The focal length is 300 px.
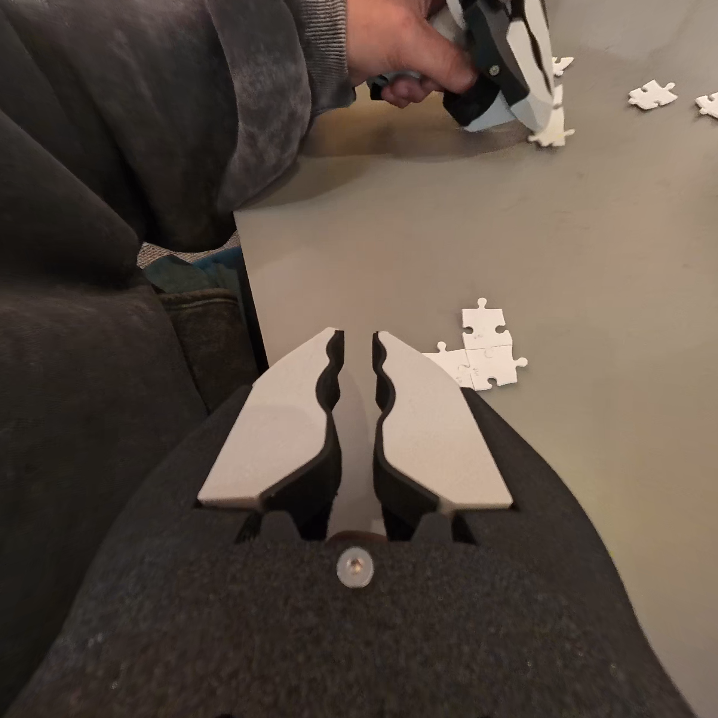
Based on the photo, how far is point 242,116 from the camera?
8.74 inches

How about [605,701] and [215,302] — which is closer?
[605,701]

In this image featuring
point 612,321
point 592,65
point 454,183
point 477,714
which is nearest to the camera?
point 477,714

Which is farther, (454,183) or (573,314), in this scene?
(454,183)

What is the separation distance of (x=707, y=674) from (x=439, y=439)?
0.182m

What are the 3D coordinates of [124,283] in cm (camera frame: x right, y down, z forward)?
(-18.2, -5.8, 23.3)

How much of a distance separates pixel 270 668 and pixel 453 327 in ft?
0.629

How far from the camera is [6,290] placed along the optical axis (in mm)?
161

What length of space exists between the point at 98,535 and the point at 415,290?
225 mm

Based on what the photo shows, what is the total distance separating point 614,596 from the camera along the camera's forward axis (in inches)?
1.96

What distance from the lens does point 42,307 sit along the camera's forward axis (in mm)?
163

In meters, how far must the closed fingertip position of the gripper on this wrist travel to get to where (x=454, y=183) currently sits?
0.192

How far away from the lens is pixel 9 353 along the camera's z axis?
13.7 cm

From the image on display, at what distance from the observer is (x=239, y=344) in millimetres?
293

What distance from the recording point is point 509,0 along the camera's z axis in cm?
18.2

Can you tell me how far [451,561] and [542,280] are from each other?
21.4cm

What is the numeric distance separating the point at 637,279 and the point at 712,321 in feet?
0.151

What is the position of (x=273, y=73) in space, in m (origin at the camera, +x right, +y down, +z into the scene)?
(-0.060, -0.199, 0.210)

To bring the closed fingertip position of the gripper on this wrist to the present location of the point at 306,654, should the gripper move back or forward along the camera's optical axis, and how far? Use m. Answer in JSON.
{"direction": "back", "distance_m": 0.103}

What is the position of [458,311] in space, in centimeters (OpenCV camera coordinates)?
(6.9, -3.3, 20.8)

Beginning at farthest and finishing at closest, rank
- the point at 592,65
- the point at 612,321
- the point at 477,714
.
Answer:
1. the point at 592,65
2. the point at 612,321
3. the point at 477,714

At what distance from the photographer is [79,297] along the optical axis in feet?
0.622

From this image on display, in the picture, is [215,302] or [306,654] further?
[215,302]

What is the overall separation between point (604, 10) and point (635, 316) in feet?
1.197

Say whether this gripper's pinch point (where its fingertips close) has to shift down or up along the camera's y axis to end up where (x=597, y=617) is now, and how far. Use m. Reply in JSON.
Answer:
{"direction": "down", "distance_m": 0.051}

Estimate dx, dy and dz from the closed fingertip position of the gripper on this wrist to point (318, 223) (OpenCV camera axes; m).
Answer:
(-0.033, -0.104, 0.110)

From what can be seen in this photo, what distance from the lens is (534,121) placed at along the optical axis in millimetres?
235
